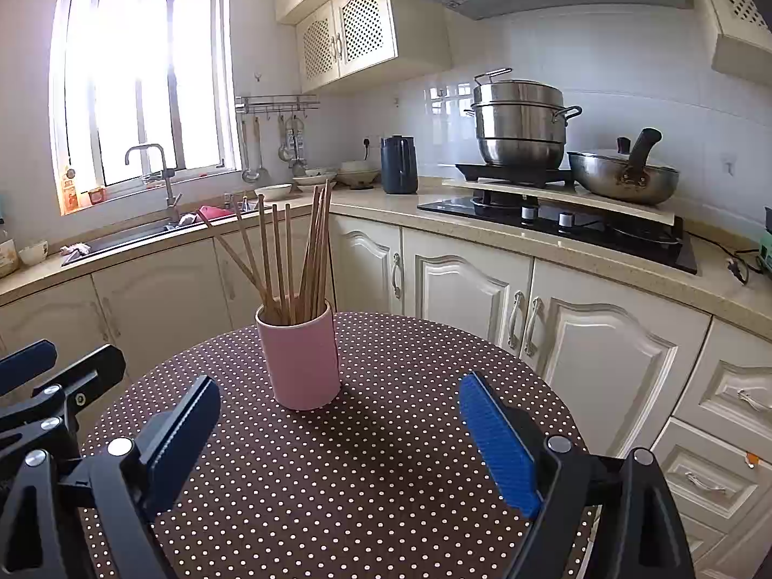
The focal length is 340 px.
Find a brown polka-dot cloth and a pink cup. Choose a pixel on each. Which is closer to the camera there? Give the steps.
Brown polka-dot cloth: pixel (354, 526), depth ≈ 22.3 cm
Pink cup: pixel (299, 354), depth ≈ 34.1 cm
Depths: 22.3 < 34.1
Answer: brown polka-dot cloth
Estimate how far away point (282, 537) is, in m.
0.215
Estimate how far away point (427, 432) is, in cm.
31.5
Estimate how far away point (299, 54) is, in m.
1.546
